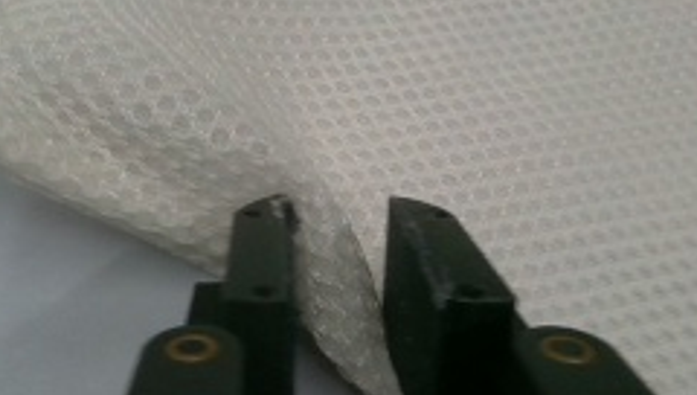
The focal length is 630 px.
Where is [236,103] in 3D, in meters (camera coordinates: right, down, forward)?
(-0.018, -0.014, 0.097)

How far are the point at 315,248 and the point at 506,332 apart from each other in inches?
1.27

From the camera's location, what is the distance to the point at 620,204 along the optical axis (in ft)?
0.401

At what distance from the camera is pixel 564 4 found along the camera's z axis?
15.1 cm

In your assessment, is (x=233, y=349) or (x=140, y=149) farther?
(x=140, y=149)

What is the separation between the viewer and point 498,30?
14.2cm

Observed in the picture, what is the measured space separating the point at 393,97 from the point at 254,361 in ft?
0.223

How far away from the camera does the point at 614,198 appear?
12.2 cm

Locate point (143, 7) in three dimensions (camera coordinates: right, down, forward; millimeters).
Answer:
(-34, -31, 102)

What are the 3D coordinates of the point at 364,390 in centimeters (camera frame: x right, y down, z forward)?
(0.2, 3.1, 9.9)

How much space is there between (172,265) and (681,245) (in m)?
0.090

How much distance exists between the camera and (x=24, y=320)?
10.4 cm

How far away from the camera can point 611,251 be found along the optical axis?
115 mm

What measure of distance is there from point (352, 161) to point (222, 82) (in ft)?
0.089

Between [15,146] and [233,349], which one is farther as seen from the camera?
[15,146]

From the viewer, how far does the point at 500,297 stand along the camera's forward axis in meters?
0.073

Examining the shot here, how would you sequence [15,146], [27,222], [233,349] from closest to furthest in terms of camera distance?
[233,349], [15,146], [27,222]

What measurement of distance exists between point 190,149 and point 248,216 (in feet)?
0.045

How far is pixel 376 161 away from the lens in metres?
0.115

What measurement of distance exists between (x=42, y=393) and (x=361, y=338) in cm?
5.5

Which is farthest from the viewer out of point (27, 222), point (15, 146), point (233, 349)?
point (27, 222)

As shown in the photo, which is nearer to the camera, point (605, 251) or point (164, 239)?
point (164, 239)

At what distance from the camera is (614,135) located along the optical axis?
13.2cm
